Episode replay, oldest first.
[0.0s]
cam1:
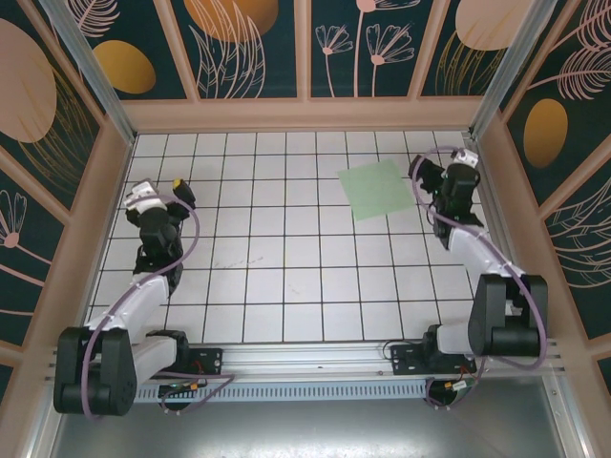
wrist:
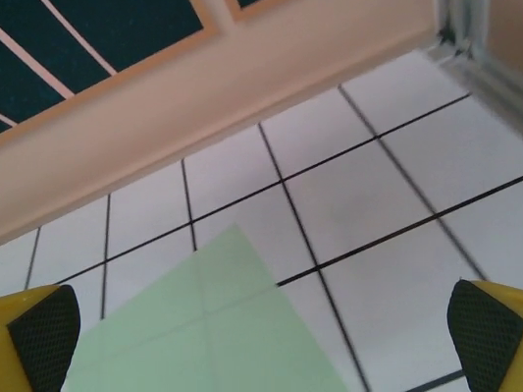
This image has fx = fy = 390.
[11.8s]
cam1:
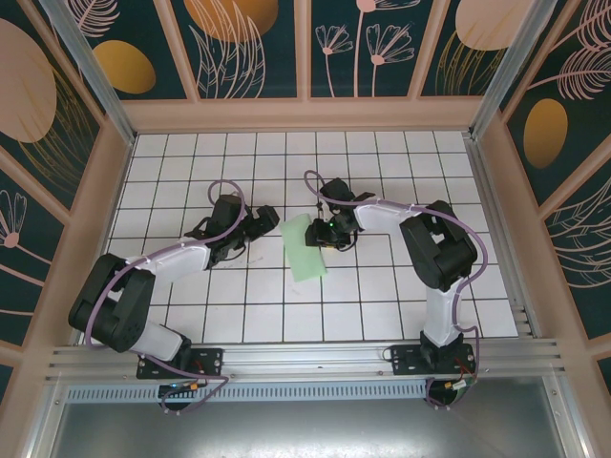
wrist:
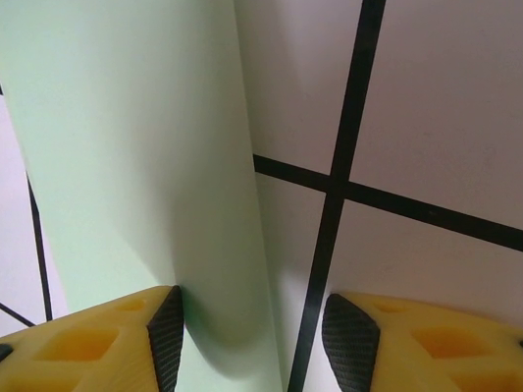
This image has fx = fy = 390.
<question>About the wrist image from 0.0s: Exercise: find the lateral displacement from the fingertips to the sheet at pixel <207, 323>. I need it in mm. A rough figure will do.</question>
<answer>41 millimetres left</answer>
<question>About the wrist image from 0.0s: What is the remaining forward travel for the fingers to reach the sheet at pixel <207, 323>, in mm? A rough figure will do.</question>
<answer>approximately 153 millimetres</answer>
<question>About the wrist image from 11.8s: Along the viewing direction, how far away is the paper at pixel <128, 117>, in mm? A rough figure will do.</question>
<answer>approximately 89 millimetres</answer>
